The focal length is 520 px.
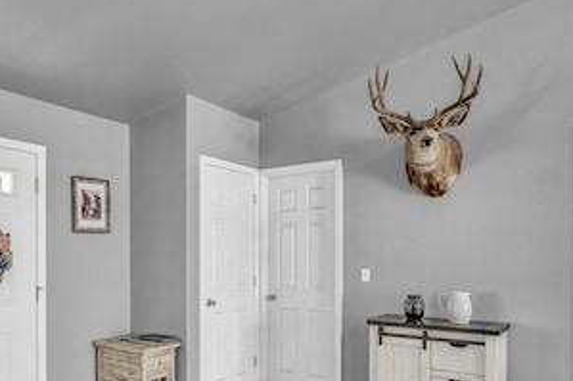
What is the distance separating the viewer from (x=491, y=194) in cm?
386

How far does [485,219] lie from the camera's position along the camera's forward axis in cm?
385

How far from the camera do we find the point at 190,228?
4.01 metres

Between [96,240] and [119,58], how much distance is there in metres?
1.42

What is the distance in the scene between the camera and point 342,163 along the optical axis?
4.43 m

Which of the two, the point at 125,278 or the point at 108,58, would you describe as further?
the point at 125,278

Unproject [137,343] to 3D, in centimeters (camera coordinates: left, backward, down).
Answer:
(116, -379, 118)

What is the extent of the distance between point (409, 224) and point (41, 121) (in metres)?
2.81

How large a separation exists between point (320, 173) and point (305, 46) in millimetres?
1116

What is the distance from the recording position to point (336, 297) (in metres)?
4.33

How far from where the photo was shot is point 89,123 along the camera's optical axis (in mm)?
4017

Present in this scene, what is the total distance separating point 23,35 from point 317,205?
8.54 feet

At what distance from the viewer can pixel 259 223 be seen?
480 centimetres

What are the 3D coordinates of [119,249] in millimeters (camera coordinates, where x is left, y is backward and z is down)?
(1400, -4186, 499)

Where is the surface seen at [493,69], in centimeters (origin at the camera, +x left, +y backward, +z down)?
(-136, -396, -78)

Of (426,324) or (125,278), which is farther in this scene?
(125,278)

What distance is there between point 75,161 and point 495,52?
3.07 metres

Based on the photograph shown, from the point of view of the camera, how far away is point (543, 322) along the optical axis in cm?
359

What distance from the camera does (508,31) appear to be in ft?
12.9

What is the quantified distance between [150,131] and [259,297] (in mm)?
1763
